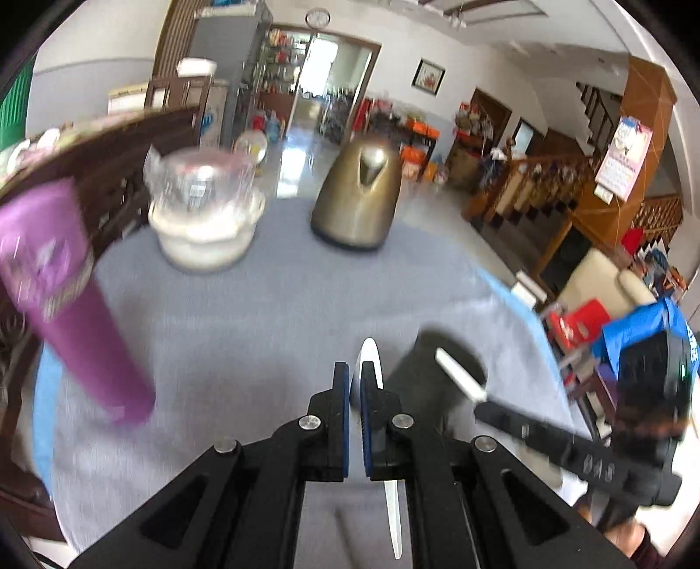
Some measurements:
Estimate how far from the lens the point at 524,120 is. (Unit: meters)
I'd estimate 3.554 meters.
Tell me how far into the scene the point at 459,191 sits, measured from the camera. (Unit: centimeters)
About 420.6 centimeters from the camera.
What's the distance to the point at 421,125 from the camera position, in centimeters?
319.2 centimeters.
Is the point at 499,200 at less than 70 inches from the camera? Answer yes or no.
No
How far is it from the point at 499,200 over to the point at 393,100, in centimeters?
246.7 centimeters or so.
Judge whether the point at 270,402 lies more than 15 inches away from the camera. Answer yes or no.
No
